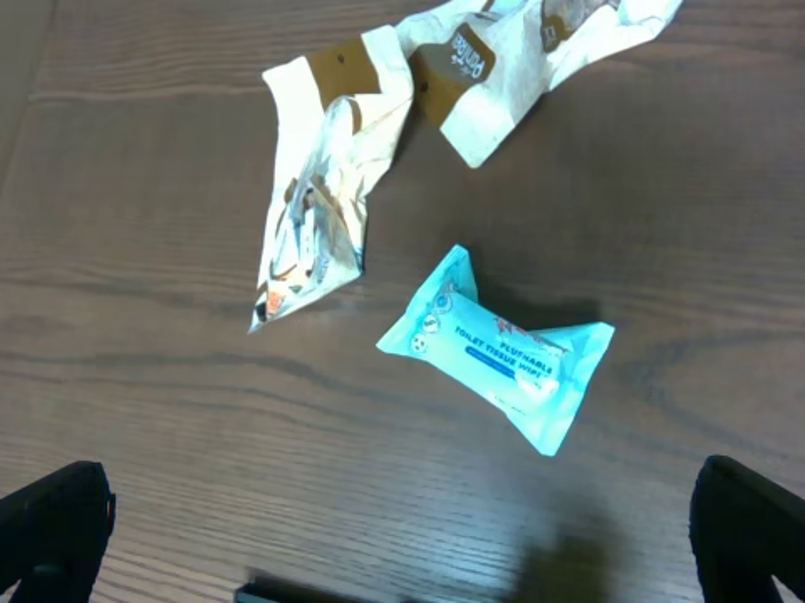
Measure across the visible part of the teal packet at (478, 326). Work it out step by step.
Physical size ≈ 12.0 cm
Opposite edges: (419, 288), (583, 395)
Size in the image = √((583 − 419)² + (395 − 288)²) = 196 px
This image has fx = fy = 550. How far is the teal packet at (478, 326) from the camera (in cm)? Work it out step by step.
Distance from the camera = focal length × physical size ÷ size in the image = 550 × 12.0 ÷ 196 = 33.7 cm
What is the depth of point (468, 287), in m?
0.340
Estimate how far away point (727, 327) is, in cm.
32.5
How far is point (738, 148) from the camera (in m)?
0.346
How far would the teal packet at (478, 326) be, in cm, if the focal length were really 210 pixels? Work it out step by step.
Distance from the camera = focal length × physical size ÷ size in the image = 210 × 12.0 ÷ 196 = 12.9 cm
